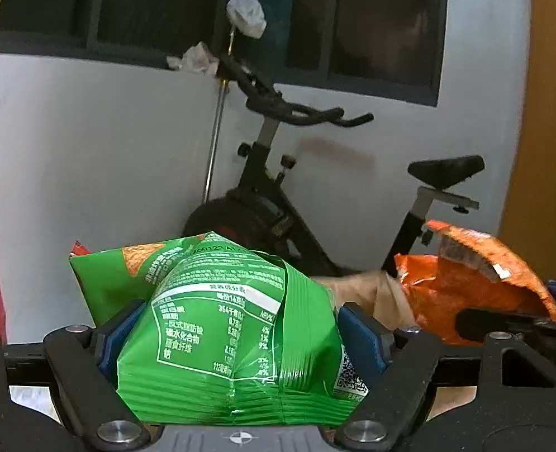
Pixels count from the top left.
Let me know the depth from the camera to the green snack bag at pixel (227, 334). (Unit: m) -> 0.111 m
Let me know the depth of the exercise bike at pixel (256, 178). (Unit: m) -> 1.422 m
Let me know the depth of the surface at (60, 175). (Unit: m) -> 1.103 m
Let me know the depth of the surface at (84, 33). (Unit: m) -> 1.171 m
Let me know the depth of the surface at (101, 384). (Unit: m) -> 0.073 m
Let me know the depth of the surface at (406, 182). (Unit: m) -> 1.440 m
